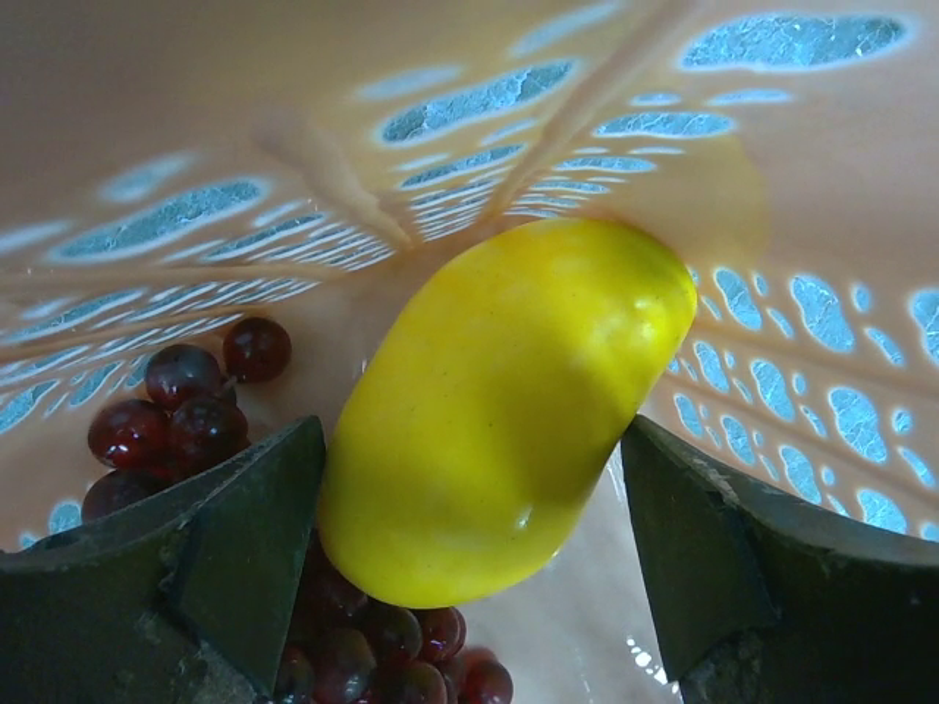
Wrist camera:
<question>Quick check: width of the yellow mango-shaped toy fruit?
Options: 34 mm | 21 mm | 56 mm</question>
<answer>56 mm</answer>
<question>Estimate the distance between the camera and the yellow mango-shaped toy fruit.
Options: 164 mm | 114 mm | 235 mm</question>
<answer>114 mm</answer>
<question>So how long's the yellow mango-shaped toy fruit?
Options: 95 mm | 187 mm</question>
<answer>95 mm</answer>
